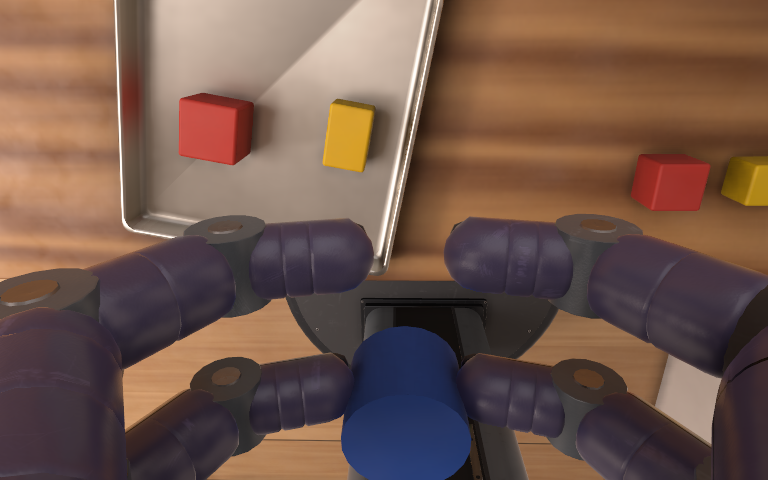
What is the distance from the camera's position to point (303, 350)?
1.344 m

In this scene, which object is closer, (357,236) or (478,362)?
(357,236)

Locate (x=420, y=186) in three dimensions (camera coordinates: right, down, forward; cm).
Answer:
(2.5, -3.6, 32.1)

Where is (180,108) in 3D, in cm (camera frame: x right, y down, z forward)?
(-11.6, -7.5, 26.8)

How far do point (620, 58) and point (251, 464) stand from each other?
1596 millimetres

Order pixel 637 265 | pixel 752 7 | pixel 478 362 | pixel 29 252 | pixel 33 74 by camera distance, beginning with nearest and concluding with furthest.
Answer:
pixel 637 265, pixel 478 362, pixel 752 7, pixel 33 74, pixel 29 252

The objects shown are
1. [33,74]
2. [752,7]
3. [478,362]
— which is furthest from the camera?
[33,74]

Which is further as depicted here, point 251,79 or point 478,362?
point 251,79

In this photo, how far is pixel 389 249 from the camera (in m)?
0.314

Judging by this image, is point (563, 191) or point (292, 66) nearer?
point (292, 66)

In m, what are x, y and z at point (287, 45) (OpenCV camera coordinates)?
(-0.058, -0.118, 0.285)

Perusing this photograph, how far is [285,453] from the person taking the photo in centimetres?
149.9

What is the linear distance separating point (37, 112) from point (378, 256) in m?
0.244

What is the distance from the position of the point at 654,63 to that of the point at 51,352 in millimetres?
329

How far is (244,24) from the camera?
11.09 inches

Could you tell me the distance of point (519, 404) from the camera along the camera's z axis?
12.7 centimetres

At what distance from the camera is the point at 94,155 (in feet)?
1.048

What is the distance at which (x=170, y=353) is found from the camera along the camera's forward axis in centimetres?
136.1

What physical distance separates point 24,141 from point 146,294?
30.9 centimetres

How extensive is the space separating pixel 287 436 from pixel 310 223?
1515mm

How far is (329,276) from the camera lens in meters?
0.113

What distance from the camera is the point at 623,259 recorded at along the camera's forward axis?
9.9 centimetres

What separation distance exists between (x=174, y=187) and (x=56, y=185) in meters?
0.085
